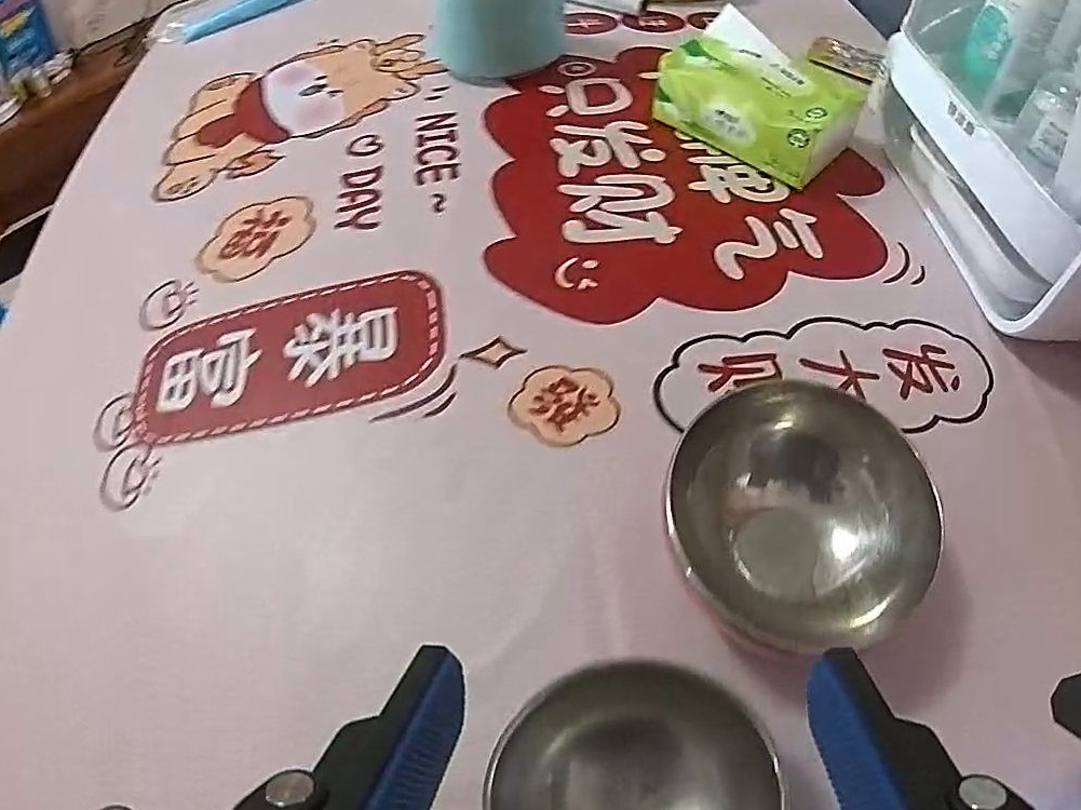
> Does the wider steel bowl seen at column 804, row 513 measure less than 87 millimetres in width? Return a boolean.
false
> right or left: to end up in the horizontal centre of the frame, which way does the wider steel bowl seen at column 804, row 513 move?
left
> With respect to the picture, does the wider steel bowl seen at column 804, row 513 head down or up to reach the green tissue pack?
up
